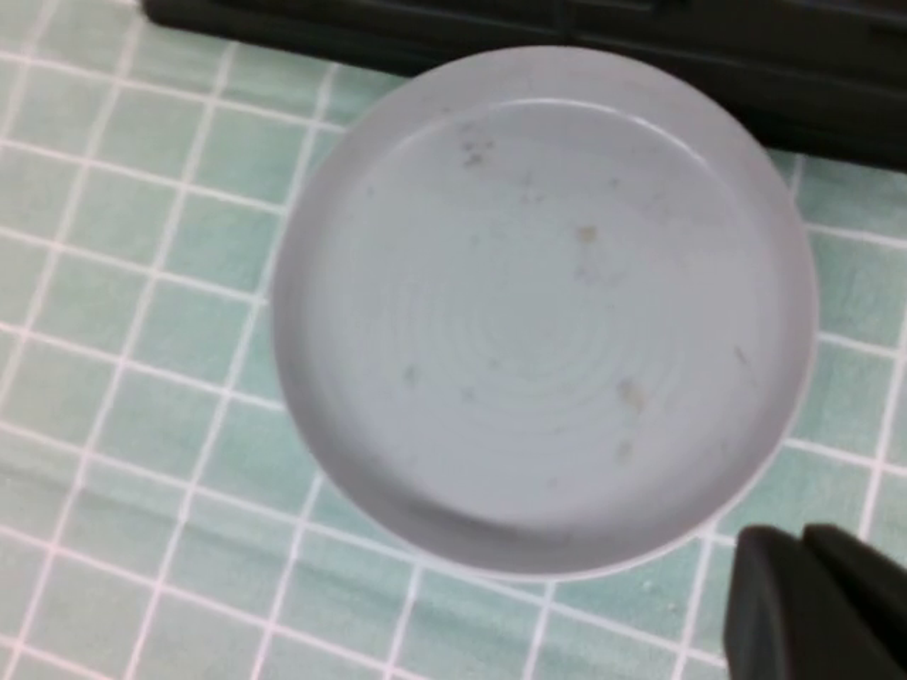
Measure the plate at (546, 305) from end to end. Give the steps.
Physical size ≈ 19.6 cm
Edge pixels: (354, 503), (735, 122)
Size in the image = √((735 - 354)² + (503 - 122)²) = 539 px
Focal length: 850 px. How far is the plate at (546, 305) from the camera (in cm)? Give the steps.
Distance from the camera = focal length · physical size / size in the image = 850 · 19.6 / 539 = 30.9 cm
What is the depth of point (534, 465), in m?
0.319
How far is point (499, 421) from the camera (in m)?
0.325
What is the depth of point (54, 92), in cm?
39.7
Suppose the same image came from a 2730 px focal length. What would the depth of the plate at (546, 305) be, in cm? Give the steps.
Distance from the camera = focal length · physical size / size in the image = 2730 · 19.6 / 539 = 99.3 cm
